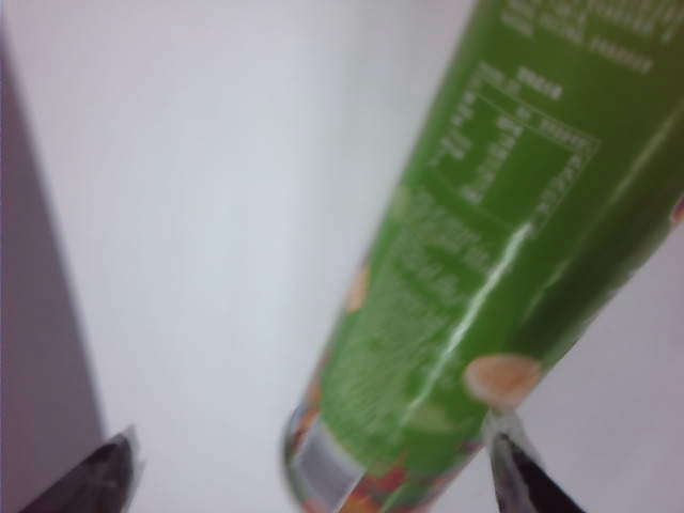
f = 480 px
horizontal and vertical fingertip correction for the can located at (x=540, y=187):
0.051 m right / 0.038 m up.
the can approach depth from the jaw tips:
0.039 m.
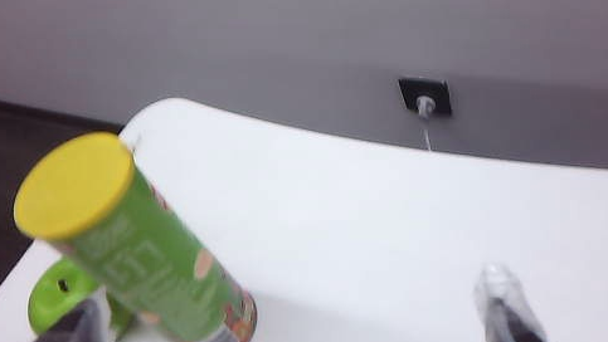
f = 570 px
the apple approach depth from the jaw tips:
0.247 m.
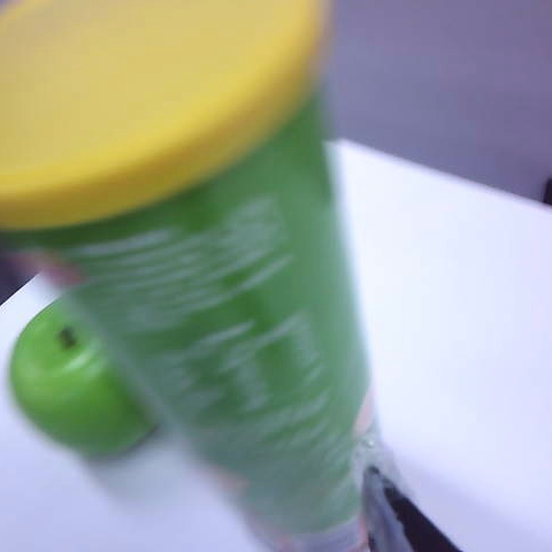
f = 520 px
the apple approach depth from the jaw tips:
0.106 m.
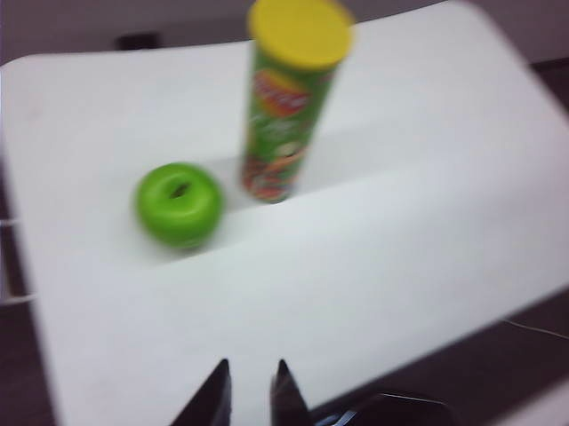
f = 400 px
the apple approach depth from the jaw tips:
0.251 m.
